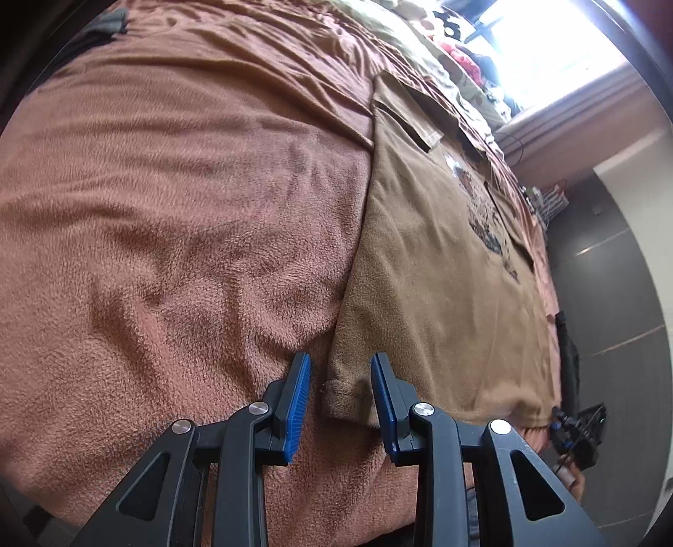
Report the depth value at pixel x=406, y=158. roughly 9.7 in
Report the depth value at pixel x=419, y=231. roughly 7.9 in
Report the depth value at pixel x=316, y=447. roughly 3.8 in
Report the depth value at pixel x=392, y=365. roughly 5.1 in
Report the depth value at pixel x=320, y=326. roughly 4.8 in
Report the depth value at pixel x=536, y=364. roughly 12.4 in
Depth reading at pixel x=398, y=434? roughly 2.7 in
